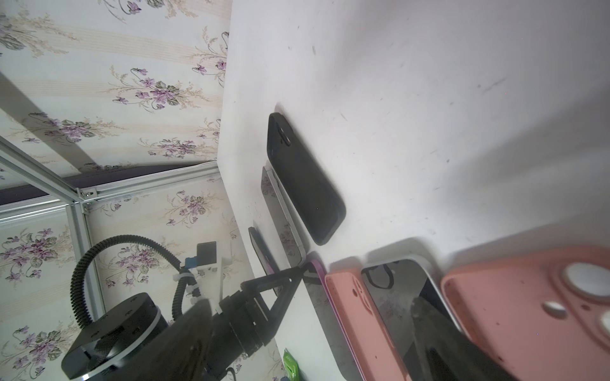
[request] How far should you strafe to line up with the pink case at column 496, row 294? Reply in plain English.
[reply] Something like 9.8 cm right.
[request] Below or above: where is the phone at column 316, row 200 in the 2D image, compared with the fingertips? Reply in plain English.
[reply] The phone at column 316, row 200 appears above the fingertips in the 2D image.
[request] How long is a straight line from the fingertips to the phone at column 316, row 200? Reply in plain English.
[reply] About 14.6 cm from the phone at column 316, row 200.
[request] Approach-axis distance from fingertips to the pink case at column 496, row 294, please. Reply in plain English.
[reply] The pink case at column 496, row 294: 1.5 cm.
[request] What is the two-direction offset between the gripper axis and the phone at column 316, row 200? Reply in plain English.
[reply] Go 0.9 cm right and 2.7 cm down.
